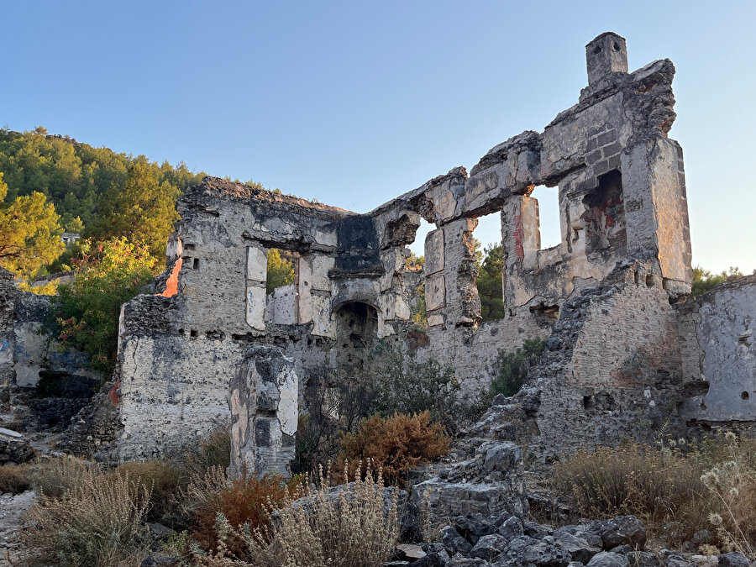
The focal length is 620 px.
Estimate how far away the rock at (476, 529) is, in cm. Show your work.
Endpoints: (465, 538), (492, 522)
True size ≈ 26.8 cm
Size in pixels = sqrt((492 - 465)^2 + (538 - 522)^2) = 31 px
Depth = focal length * true size / size in pixels = 620 * 26.8 / 31 = 536.0 cm
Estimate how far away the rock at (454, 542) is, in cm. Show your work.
Endpoints: (441, 529), (466, 555)
True size ≈ 28.6 cm
Size in pixels = sqrt((466 - 441)^2 + (555 - 529)^2) = 36 px
Depth = focal length * true size / size in pixels = 620 * 28.6 / 36 = 492.6 cm
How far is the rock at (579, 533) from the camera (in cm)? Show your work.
Endpoints: (553, 532), (603, 543)
True size ≈ 39.7 cm
Size in pixels = sqrt((603 - 553)^2 + (543 - 532)^2) = 51 px
Depth = focal length * true size / size in pixels = 620 * 39.7 / 51 = 482.6 cm
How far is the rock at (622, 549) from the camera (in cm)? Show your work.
Endpoints: (609, 550), (633, 549)
True size ≈ 17.4 cm
Size in pixels = sqrt((633 - 609)^2 + (550 - 549)^2) = 24 px
Depth = focal length * true size / size in pixels = 620 * 17.4 / 24 = 449.5 cm
